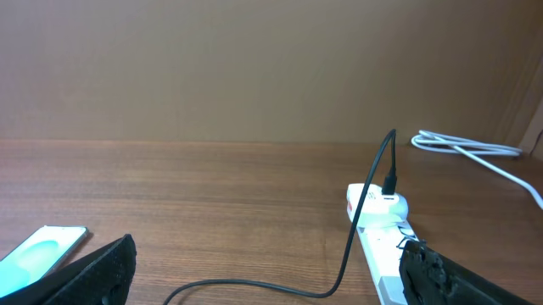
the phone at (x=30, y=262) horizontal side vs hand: left
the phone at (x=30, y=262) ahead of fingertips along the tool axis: 15.8 centimetres
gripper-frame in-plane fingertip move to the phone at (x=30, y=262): 27.4 centimetres to the left, then 17.4 centimetres down
